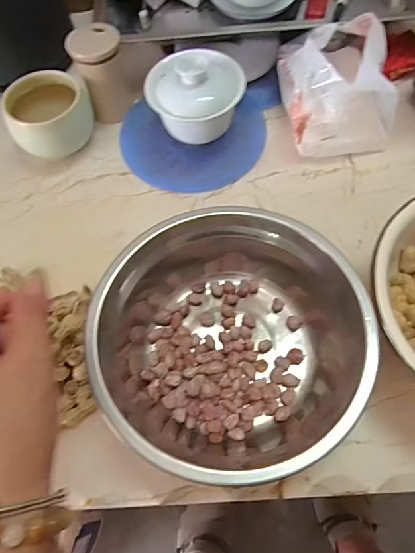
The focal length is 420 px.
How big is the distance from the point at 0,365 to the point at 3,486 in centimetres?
5.5

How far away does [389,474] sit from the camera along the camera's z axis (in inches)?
11.71

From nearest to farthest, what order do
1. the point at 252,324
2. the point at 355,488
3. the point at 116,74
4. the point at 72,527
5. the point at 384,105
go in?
the point at 355,488 < the point at 252,324 < the point at 384,105 < the point at 116,74 < the point at 72,527

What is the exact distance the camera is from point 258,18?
1.491 ft

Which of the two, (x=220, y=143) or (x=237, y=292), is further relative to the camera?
(x=220, y=143)

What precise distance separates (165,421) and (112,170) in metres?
0.260

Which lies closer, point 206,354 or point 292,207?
point 206,354

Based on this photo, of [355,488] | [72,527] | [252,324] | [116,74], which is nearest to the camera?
[355,488]

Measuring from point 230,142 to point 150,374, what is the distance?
0.839ft

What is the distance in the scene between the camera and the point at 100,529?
0.677 meters

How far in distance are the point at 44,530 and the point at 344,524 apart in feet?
1.863

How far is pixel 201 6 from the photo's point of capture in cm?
48.4

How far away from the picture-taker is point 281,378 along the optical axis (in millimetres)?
325

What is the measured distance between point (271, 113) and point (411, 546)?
0.661 meters

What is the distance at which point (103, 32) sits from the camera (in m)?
0.416

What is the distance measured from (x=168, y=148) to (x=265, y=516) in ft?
1.942

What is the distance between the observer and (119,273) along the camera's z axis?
0.312 meters

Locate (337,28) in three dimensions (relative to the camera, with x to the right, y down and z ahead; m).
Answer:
(0.128, -0.245, 0.415)

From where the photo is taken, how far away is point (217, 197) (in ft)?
1.370

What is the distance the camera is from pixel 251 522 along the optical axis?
0.679 metres

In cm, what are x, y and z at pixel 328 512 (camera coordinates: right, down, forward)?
(19.2, 37.4, 66.8)

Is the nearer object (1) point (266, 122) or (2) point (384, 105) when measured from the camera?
(2) point (384, 105)

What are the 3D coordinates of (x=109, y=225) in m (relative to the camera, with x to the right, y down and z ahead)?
(-0.095, -0.049, 0.405)
